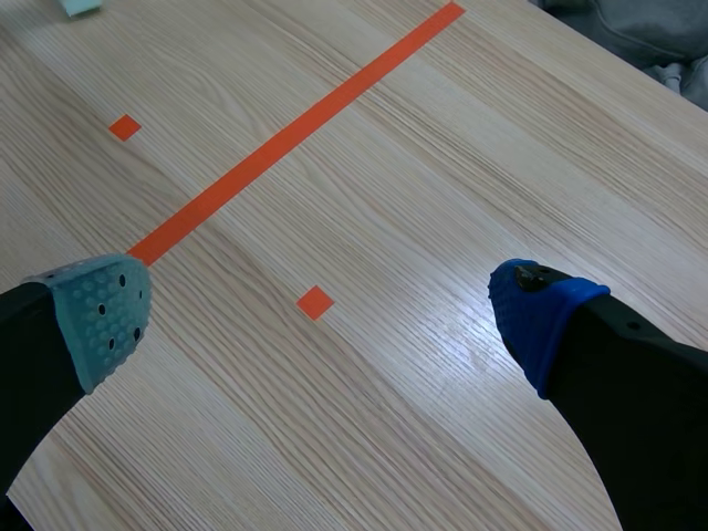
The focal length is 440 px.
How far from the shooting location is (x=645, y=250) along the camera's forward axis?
1.146ft

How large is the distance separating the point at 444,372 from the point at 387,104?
9.29 inches

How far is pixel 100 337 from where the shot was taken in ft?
0.305

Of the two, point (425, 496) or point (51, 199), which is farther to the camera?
point (51, 199)

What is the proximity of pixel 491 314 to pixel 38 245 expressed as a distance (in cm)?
33.6

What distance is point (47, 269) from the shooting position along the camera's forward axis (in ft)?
1.001

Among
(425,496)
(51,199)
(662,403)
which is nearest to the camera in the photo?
(662,403)

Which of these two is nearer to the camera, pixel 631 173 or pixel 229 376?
pixel 229 376

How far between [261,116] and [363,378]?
9.23 inches

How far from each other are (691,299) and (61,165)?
508mm

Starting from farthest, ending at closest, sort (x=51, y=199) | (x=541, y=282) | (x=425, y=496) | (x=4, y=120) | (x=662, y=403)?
(x=4, y=120) → (x=51, y=199) → (x=425, y=496) → (x=541, y=282) → (x=662, y=403)

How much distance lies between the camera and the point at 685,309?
333 mm

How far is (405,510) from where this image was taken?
0.266 meters

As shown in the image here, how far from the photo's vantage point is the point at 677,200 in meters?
0.370

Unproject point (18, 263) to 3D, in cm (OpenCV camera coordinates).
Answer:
(-24.5, 0.0, 30.5)

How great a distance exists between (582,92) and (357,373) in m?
0.339

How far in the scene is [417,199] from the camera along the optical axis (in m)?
0.351

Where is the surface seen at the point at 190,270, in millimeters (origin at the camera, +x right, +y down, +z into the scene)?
(-124, 5, 313)

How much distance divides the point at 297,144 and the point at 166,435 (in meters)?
0.237

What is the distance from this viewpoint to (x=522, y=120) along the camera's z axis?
1.282 feet

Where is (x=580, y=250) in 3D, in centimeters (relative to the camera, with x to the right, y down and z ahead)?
(17.6, -1.0, 34.5)

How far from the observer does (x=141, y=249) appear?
31.6 centimetres
